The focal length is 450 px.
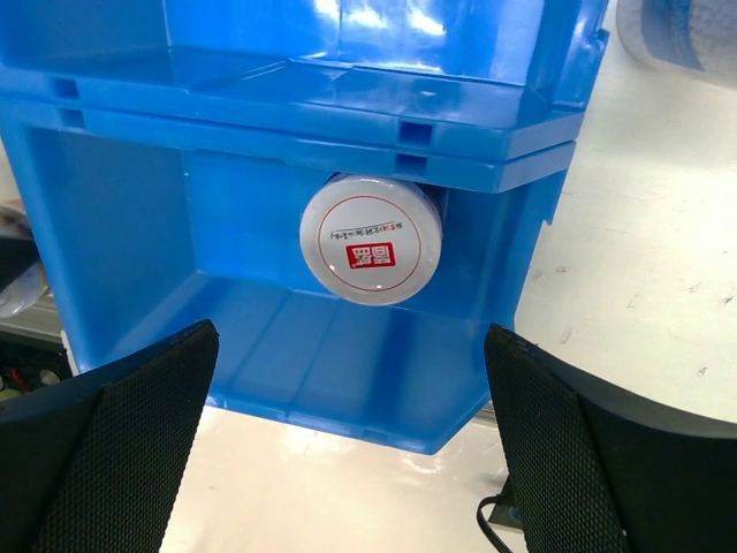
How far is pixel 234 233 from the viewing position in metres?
0.32

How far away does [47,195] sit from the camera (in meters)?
0.20

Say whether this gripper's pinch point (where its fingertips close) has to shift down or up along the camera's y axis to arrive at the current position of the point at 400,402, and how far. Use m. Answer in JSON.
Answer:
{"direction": "down", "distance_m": 0.049}

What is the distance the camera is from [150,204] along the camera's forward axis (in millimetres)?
272

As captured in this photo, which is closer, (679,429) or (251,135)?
(679,429)

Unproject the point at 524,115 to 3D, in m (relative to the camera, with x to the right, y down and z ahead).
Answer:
(0.060, -0.064, 0.172)

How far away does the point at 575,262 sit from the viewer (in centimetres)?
28.1

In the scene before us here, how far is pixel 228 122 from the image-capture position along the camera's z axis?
0.17 metres

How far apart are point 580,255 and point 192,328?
23.5 centimetres

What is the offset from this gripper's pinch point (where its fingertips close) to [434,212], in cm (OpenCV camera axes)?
(3.4, -4.6, 3.8)

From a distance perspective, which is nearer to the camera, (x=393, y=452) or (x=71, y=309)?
(x=71, y=309)

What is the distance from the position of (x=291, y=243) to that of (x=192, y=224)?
0.07 m

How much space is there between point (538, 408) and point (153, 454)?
91mm

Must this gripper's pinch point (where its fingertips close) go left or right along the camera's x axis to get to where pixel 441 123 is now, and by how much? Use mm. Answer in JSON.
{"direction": "right", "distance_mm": 31}

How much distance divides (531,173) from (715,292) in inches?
7.31

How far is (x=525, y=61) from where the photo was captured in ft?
0.75

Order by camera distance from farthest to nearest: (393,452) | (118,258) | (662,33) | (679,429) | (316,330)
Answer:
(393,452) > (316,330) > (118,258) > (662,33) > (679,429)

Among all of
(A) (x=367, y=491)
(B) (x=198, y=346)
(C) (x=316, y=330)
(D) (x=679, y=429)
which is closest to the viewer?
(D) (x=679, y=429)

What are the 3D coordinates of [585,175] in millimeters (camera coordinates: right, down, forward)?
(123, -61, 255)

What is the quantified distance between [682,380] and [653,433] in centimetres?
30.5

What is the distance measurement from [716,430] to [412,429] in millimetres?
179

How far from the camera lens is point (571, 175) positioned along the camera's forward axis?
0.26 meters

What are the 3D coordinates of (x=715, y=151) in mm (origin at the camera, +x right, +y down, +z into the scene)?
(183, -70, 235)

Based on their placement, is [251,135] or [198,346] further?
[251,135]

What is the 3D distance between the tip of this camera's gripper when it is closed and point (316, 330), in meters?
0.15

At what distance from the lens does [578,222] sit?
10.58 inches

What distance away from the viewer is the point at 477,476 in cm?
38.7
